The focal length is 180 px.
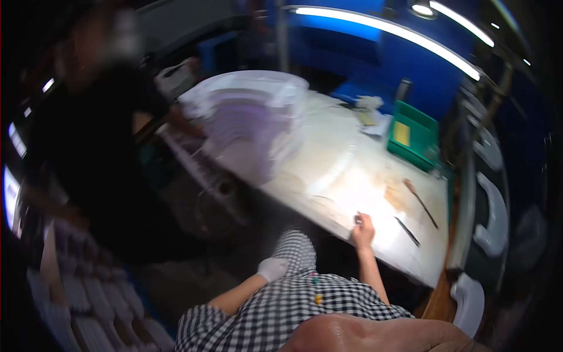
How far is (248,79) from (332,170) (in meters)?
0.466

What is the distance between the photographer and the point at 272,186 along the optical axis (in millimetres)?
660

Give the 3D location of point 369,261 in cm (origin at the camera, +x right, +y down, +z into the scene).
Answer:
(24.9, 24.0, 44.2)

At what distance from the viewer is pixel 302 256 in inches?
23.28

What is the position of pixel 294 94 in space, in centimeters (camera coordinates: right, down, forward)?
(3.2, -25.0, 49.1)

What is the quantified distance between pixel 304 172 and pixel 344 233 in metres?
0.268

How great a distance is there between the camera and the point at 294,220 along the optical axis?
1.542 metres

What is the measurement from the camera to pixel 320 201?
2.023 feet

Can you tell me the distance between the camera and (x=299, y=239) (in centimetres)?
62.6

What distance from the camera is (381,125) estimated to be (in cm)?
78.3

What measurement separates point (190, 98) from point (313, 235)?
1.625 m

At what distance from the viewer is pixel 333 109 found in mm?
877

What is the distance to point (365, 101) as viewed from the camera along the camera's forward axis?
916 mm

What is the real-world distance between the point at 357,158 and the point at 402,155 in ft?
0.808

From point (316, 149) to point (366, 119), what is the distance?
0.341 metres

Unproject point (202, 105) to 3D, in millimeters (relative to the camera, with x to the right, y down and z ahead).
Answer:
(-253, -228, 491)

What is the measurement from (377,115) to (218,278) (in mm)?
1525

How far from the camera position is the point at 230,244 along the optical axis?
129.7 centimetres
